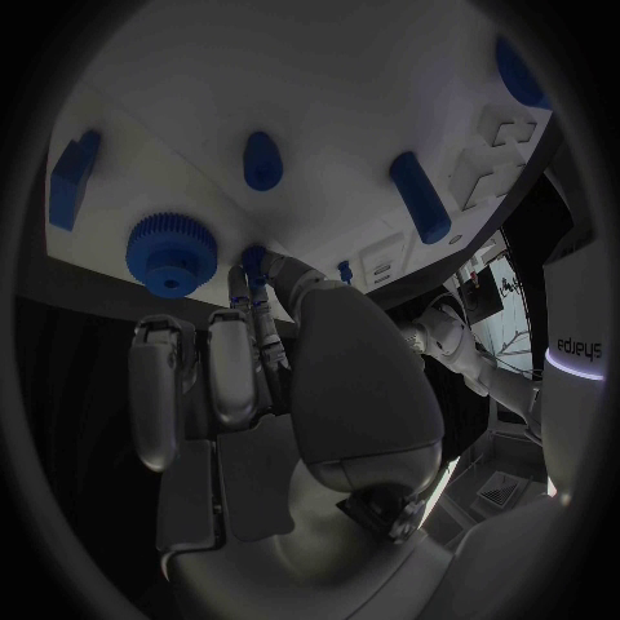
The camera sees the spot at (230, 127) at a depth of 4 centimeters.
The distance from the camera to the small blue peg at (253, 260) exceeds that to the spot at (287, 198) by 4 centimeters.
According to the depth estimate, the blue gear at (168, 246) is 8 centimeters from the camera.
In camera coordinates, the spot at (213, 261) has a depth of 10 centimeters.
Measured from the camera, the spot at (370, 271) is 22 centimeters away.
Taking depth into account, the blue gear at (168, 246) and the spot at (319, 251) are 12 centimeters apart.
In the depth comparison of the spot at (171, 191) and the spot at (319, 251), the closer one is the spot at (171, 191).
